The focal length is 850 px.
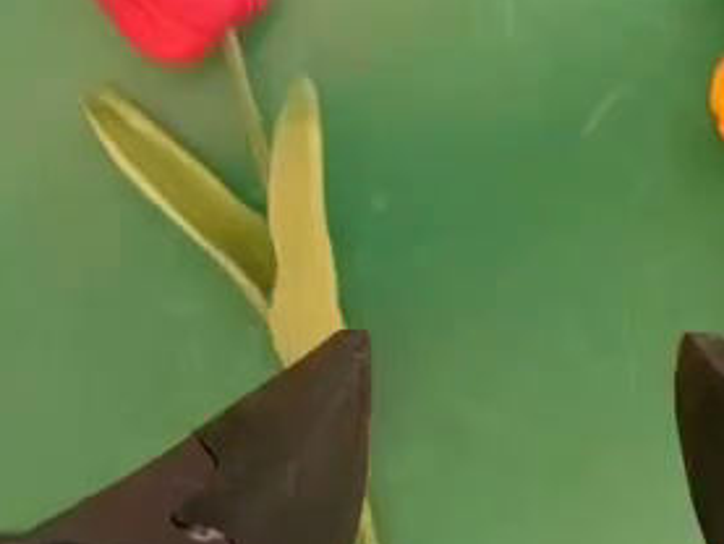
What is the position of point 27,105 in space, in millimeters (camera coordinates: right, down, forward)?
(-79, -39, 203)

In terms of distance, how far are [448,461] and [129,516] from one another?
0.546 feet

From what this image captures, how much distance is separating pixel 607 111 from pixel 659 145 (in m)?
0.016

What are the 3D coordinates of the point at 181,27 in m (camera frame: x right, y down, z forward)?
(-0.037, -0.051, 0.177)

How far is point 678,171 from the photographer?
209mm

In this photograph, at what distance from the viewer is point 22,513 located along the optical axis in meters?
0.221

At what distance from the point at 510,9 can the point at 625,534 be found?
0.462 ft

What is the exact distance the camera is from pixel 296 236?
0.664ft

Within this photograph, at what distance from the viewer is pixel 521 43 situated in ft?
0.666

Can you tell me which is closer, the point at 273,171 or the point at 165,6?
the point at 165,6

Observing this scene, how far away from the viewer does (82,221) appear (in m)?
0.210

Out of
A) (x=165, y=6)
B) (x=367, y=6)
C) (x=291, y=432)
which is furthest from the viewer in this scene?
(x=367, y=6)

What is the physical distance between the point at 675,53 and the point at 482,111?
0.051 m

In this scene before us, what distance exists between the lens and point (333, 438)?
0.083 meters

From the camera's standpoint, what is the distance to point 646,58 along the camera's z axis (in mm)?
204

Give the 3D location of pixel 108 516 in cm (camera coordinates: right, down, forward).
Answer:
(-1.8, 1.7, 6.3)

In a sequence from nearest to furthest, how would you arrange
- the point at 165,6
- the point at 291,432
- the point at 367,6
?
the point at 291,432, the point at 165,6, the point at 367,6

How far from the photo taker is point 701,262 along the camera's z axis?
0.700 feet

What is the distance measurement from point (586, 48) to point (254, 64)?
0.081 m

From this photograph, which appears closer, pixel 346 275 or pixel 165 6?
pixel 165 6

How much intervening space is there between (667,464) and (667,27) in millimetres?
114

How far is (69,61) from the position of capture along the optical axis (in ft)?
0.661

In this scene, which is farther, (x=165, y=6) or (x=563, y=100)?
(x=563, y=100)
